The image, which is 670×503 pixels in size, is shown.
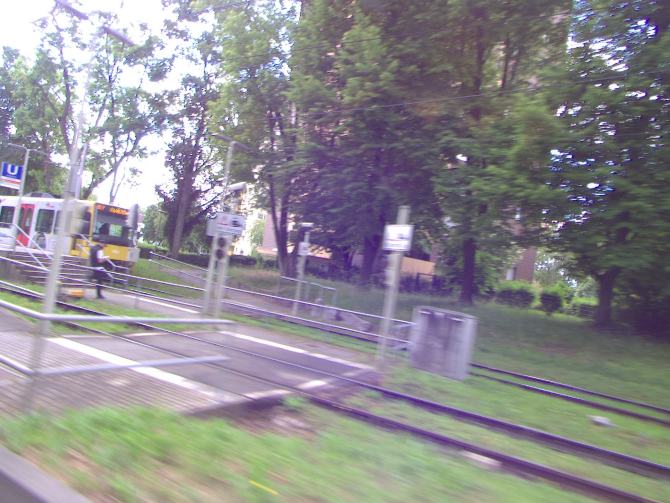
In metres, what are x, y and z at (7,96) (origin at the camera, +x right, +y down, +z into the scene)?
(-27.17, -12.36, 37.70)

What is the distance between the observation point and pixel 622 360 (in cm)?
1346

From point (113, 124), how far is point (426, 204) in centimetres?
2548

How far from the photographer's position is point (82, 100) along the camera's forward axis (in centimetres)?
769

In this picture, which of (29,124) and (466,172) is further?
(29,124)

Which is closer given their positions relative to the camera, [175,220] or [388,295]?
[388,295]

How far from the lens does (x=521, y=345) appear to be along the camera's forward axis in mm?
14857

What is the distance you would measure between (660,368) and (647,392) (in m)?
2.52

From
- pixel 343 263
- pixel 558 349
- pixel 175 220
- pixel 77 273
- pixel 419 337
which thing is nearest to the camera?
pixel 419 337

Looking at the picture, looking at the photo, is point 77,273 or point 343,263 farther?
point 343,263

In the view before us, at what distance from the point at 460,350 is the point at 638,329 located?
14400mm

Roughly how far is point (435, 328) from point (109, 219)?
1720 cm

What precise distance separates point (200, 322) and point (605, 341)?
41.1ft

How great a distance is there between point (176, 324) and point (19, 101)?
118 ft

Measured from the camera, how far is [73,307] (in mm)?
11779

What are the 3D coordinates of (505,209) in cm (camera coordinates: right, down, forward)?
(537, -128, 1453)

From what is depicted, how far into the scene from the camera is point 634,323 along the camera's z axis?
19712 millimetres

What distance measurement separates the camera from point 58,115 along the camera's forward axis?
33.6 meters

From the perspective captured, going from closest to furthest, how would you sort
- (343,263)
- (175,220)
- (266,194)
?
(266,194) → (343,263) → (175,220)

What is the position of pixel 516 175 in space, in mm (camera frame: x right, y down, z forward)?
(5384, -2178, 13730)

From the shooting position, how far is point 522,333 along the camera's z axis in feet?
51.7

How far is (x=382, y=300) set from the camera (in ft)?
63.3

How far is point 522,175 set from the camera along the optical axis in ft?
45.2
